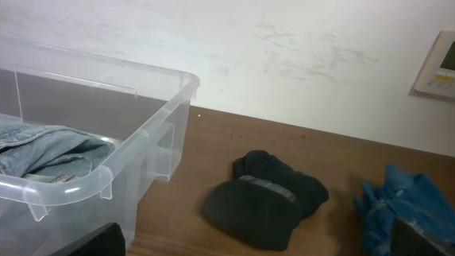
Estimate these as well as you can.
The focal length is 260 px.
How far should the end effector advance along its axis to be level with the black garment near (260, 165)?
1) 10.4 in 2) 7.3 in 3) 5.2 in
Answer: 1
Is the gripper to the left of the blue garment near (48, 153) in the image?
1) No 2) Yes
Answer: 1
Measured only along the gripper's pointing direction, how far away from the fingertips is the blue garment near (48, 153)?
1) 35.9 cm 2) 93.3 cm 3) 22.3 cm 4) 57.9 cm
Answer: 3
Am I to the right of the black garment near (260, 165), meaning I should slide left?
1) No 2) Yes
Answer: 1
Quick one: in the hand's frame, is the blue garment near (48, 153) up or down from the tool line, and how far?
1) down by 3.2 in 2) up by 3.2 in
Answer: 1
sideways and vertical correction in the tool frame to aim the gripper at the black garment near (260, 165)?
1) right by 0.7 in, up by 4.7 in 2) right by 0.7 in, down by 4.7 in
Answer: 2
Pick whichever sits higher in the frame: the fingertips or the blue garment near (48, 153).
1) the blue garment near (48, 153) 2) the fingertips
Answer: 1
